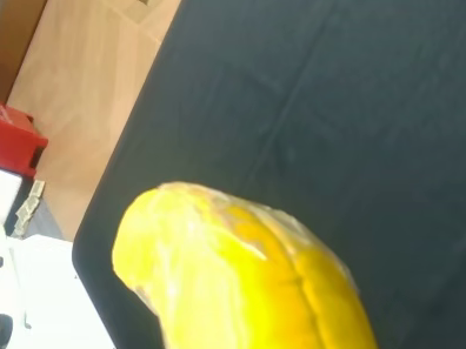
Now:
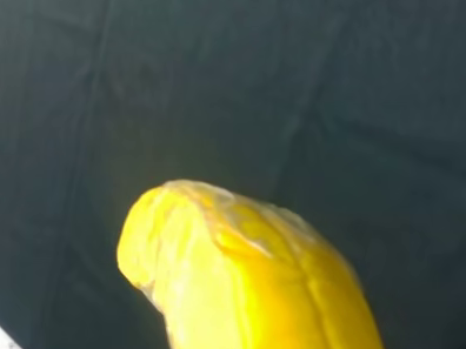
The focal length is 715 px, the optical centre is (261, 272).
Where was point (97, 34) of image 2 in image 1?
[284, 98]
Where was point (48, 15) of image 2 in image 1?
[241, 68]
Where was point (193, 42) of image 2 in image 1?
[379, 130]
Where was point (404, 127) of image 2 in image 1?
out of view
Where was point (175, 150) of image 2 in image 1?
[333, 230]
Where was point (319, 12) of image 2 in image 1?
out of view
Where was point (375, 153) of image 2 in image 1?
out of view
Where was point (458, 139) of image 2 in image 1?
out of view
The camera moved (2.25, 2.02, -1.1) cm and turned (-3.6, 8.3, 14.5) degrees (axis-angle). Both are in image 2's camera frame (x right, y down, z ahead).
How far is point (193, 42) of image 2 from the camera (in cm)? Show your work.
In image 1: (379, 130)
Lens distortion: small
Without the rotation = (379, 130) rotated by (3.6, -8.3, -14.5) degrees = (231, 72)
Disparity in x = 231 - 193 = 38 px
Pixels from centre = 231 - 261 = -30 px
Depth = (focal length * move right - pixels from centre * move ahead) / disparity = (715 * 2.25 - (-30) * (-1.1)) / 38 = (1608.75 - 33) / 38 = 1575.75 / 38 = 41.5 cm
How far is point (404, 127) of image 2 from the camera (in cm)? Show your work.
In image 1: out of view, so can't triangulate
Estimated depth: about 32.6 cm
